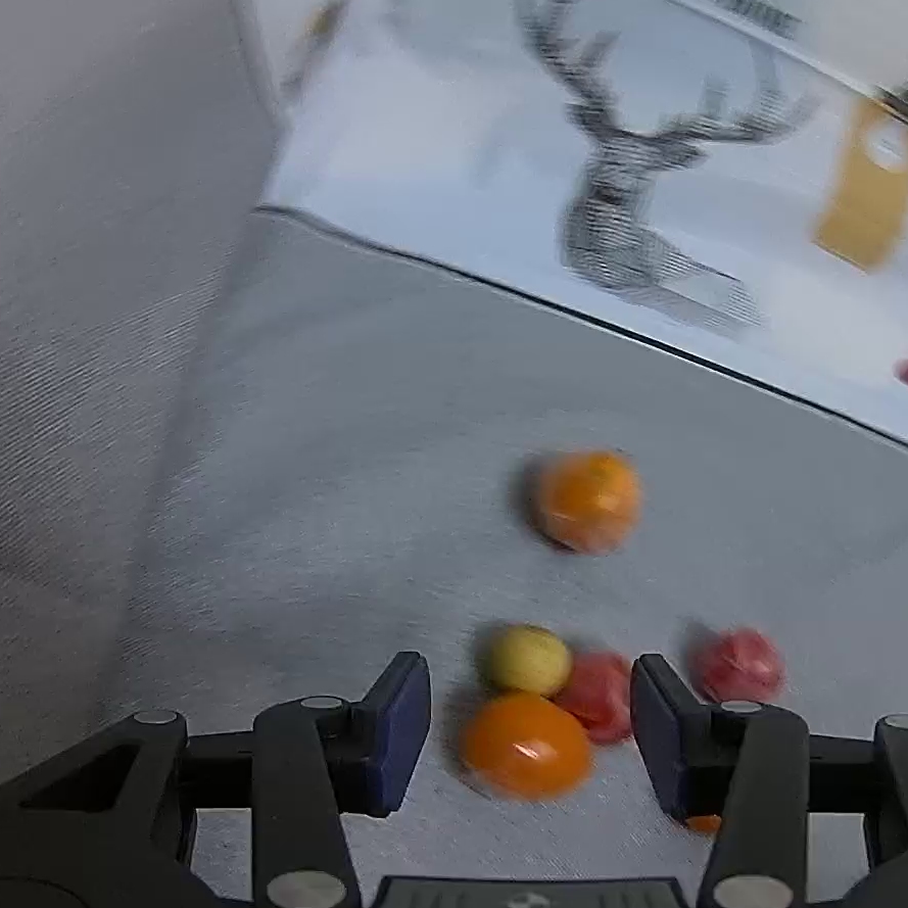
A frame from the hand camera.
Question: Real-world size check: the small yellow fruit located at (531, 659) or the orange located at (525, 747), which is smaller?
Answer: The small yellow fruit

Question: Is the red fruit located at (741, 663) to the right of the orange located at (525, 747) or to the left of it, in the image?
Answer: Right

Question: Toward which side of the frame must the red fruit located at (741, 663) be moved to get to the small yellow fruit located at (531, 659)? Say left or right.
Answer: Left

